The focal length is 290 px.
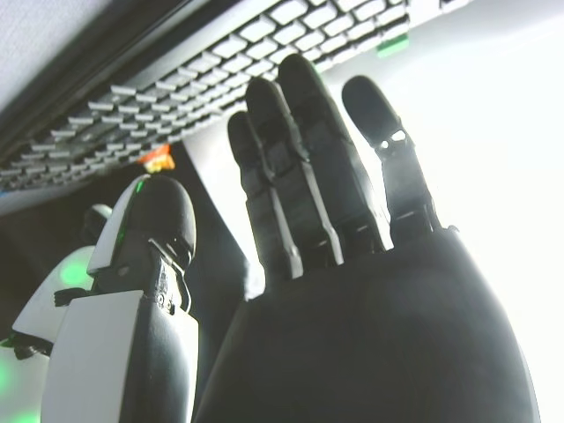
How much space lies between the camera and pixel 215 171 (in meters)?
0.554

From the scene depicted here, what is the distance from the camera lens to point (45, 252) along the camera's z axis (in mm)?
692

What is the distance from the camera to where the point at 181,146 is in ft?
1.803
